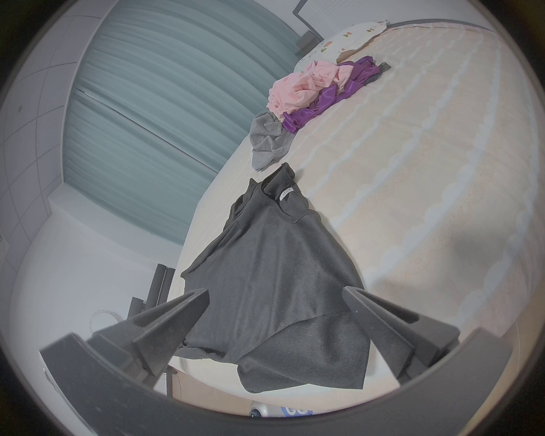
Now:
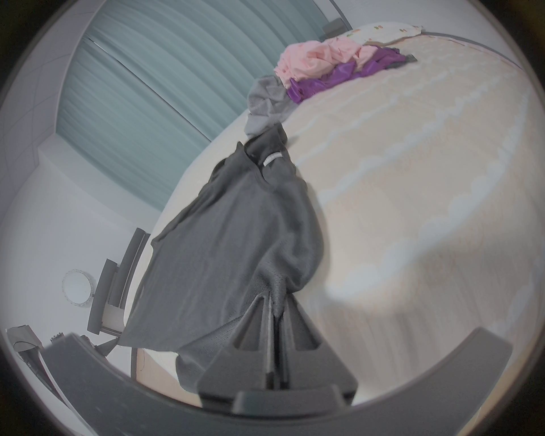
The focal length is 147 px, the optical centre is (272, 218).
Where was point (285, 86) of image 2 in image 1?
[280, 120]
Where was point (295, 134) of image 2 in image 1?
[299, 167]
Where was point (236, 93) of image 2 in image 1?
[231, 124]
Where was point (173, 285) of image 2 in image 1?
[219, 311]
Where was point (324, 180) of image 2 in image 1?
[332, 209]
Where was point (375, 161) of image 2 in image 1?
[367, 189]
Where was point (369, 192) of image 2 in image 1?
[366, 215]
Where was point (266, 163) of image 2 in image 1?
[281, 198]
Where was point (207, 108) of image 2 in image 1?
[206, 142]
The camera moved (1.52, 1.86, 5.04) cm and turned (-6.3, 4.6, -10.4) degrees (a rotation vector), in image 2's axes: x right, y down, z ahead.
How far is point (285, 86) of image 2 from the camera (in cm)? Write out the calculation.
In image 1: (280, 120)
Lens distortion: too large to triangulate
Estimated depth: about 29.1 cm
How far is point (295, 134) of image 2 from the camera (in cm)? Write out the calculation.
In image 1: (299, 167)
Lens distortion: too large to triangulate
Estimated depth: about 23.0 cm
